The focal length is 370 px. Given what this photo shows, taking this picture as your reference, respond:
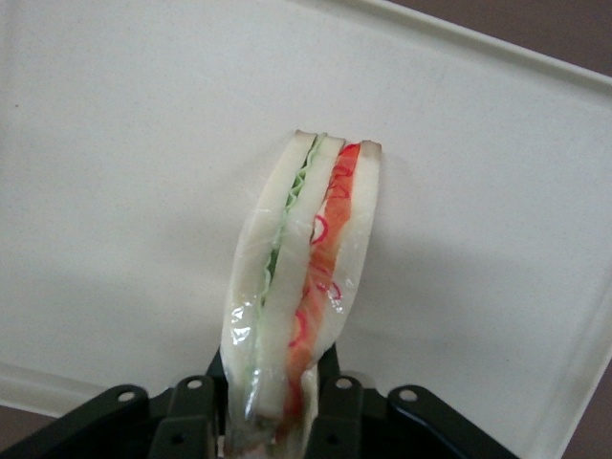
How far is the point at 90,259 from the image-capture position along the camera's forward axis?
20.9 cm

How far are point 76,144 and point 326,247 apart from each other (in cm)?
15.1

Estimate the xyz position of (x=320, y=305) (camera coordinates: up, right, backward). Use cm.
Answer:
(-2.5, 0.4, -13.1)

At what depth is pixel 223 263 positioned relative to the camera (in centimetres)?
21.0

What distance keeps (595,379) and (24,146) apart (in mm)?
355

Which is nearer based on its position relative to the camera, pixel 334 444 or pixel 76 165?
pixel 334 444

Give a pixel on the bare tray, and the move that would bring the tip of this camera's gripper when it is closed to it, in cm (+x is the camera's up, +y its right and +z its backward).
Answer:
(115,191), offset (7.6, -9.3, -3.7)

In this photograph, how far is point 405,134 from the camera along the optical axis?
0.196 m

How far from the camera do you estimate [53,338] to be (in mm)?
218

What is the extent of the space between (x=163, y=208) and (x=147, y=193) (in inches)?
0.45

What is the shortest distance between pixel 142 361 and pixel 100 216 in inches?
3.53

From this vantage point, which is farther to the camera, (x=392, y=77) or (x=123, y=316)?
(x=123, y=316)

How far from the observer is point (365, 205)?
150mm

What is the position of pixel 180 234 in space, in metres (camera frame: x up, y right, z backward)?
(0.000, -0.071, -0.206)

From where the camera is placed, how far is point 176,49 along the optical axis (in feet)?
0.612

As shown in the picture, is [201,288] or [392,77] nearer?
[392,77]

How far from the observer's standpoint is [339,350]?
0.222m

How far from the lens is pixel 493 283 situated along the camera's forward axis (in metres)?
0.214
